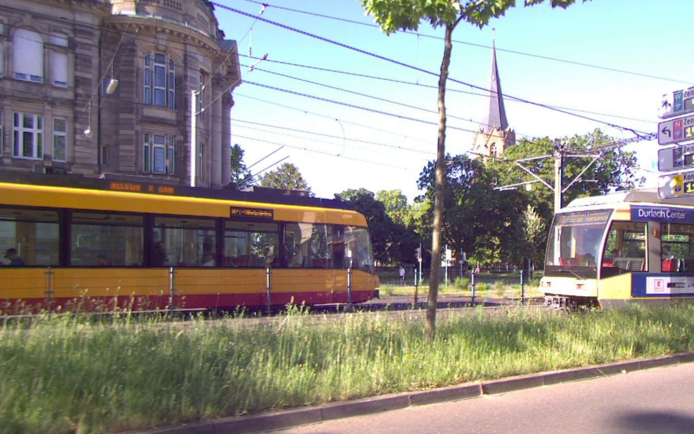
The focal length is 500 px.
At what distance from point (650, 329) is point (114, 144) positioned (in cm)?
3397

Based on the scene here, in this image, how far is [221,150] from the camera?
4411 centimetres

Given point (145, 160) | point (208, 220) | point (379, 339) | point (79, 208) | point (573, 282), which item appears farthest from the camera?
point (145, 160)

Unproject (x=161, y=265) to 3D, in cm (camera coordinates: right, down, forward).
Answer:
(-456, 115, 1229)

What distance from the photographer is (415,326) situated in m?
7.49

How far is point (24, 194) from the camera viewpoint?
1092cm

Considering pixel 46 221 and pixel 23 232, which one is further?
pixel 46 221

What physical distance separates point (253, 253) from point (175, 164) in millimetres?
24137

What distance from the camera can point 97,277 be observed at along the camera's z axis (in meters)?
11.5

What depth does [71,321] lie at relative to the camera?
234 inches

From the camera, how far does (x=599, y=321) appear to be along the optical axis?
27.9ft

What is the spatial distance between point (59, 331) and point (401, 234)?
2098 inches

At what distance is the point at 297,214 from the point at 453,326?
8.11m

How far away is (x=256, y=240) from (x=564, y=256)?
9610 millimetres

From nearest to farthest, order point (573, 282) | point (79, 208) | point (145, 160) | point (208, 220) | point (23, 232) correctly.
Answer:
point (23, 232)
point (573, 282)
point (79, 208)
point (208, 220)
point (145, 160)

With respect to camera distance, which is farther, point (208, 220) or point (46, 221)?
point (208, 220)

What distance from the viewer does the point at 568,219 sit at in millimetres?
13556

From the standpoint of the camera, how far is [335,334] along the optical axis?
6.69 m

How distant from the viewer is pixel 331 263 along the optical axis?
14.7m

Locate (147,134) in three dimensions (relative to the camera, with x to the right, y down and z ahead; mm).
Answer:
(-13802, -5462, 35268)

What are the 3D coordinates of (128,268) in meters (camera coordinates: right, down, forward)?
(-5.20, 1.17, 11.89)

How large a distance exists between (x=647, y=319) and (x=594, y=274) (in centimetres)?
362

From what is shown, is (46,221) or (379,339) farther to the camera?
(46,221)
